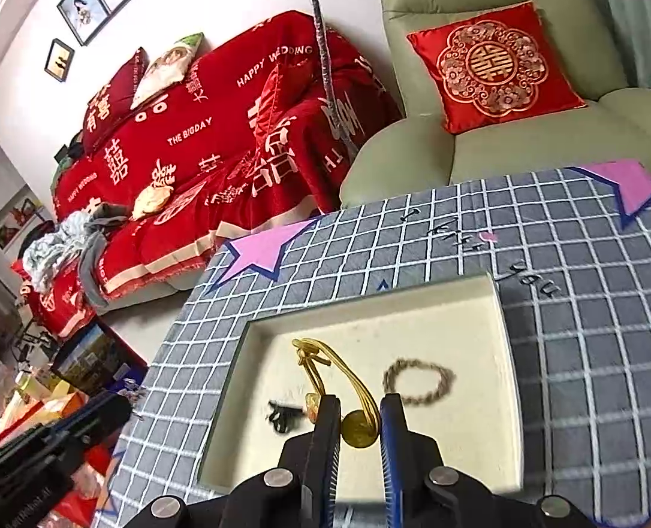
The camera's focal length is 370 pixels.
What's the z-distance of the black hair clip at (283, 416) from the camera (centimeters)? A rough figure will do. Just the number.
34
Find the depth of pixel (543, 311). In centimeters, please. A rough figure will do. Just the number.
30
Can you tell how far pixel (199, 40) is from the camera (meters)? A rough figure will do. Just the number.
1.62
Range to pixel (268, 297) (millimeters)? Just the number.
522
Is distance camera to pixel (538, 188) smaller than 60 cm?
Yes.
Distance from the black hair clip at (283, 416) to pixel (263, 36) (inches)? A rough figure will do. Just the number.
62
